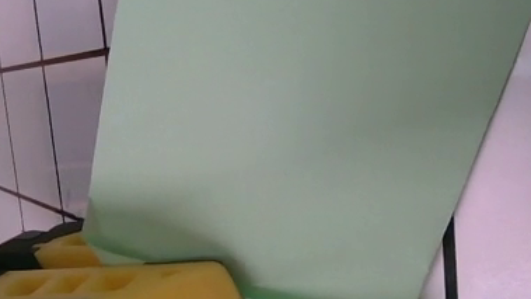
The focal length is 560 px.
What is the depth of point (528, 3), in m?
0.122
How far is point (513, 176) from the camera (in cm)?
13.1
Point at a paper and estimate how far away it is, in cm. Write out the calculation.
Pixel: (311, 58)
Edge pixels: (110, 58), (473, 160)
Size in the image = √((473 − 110)² + (160 − 58)²) = 377 px
True size ≈ 9.3 cm
Distance = focal length × true size / size in the image = 560 × 9.3 / 377 = 13.8 cm
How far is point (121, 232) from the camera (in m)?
0.153
